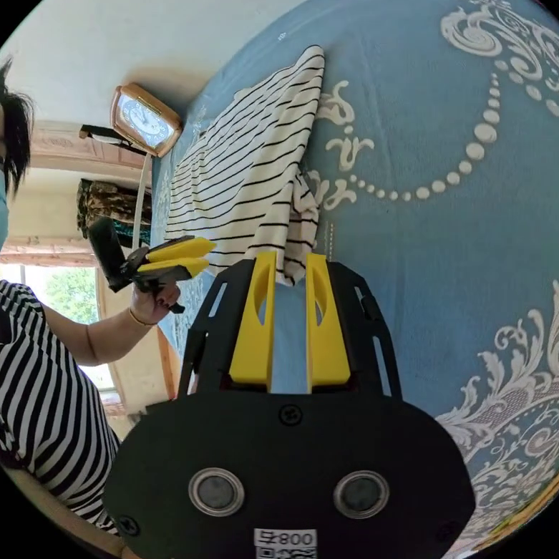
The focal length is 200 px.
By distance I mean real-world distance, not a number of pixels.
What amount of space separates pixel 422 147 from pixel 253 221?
0.254 metres

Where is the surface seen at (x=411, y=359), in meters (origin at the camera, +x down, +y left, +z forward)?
(0.082, -0.127, 0.163)

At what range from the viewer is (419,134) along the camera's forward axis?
13.9cm

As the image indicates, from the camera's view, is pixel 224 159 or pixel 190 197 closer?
pixel 224 159

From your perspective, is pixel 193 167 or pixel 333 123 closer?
pixel 333 123

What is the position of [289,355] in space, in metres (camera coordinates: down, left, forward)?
(0.106, -0.013, 0.270)

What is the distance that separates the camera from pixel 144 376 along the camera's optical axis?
11.077 ft

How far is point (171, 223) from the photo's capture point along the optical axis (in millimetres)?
631

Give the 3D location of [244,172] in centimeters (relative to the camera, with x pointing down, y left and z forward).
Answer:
(-19.6, 6.8, 33.7)

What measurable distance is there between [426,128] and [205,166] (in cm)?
51.9

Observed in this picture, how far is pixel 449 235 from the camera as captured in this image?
0.134m

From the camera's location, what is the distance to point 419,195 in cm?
15.1

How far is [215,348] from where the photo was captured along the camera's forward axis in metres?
0.071

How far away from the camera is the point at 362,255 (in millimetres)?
201

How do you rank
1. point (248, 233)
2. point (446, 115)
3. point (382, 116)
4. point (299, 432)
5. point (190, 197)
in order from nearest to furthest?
point (299, 432) → point (446, 115) → point (382, 116) → point (248, 233) → point (190, 197)

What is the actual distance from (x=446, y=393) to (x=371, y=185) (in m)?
0.227

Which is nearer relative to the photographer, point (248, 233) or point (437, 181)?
point (437, 181)

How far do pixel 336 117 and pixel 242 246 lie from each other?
0.240 m

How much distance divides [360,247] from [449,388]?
0.173 m

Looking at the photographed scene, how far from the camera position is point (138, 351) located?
324.4cm

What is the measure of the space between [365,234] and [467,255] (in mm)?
104

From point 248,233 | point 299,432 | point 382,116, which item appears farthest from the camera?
point 248,233

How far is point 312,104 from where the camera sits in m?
0.216
